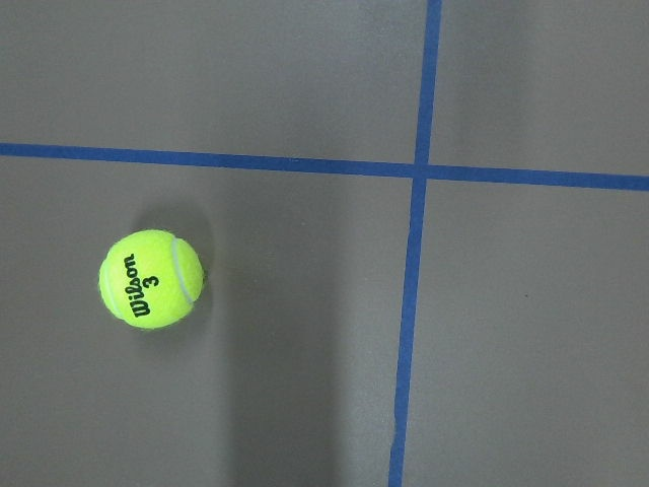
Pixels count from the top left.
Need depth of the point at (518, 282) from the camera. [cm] 33.6cm
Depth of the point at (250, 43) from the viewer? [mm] 349mm
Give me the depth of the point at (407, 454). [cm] 35.2cm
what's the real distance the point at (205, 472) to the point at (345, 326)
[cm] 16.4cm
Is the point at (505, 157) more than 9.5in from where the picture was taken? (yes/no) Yes
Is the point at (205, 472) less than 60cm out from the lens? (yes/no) Yes
